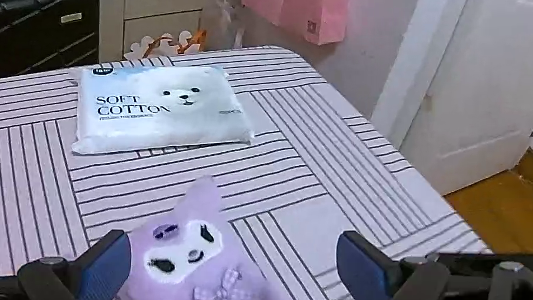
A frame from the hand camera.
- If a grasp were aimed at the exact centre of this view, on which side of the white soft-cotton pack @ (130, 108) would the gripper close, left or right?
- right
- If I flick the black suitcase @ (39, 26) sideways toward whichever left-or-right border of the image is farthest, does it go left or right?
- right
